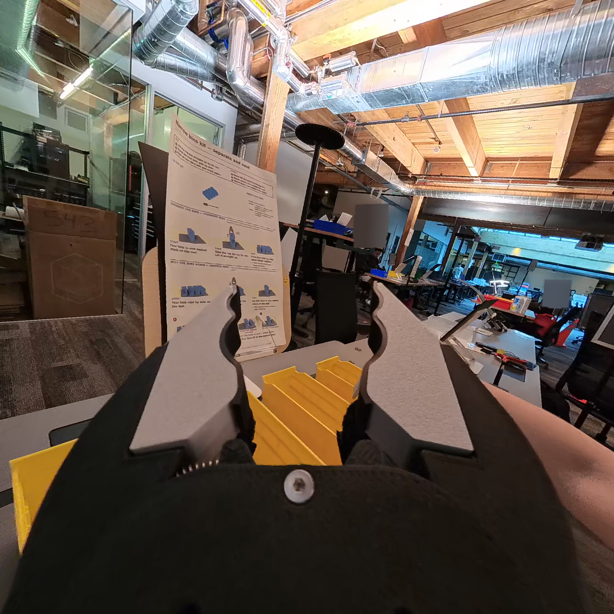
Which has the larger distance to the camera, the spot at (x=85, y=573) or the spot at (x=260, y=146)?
spot at (x=260, y=146)
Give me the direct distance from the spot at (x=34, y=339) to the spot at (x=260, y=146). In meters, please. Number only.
2.77
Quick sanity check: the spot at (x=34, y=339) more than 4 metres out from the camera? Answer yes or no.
no
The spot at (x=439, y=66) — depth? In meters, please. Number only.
2.13
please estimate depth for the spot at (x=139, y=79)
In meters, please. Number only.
2.94
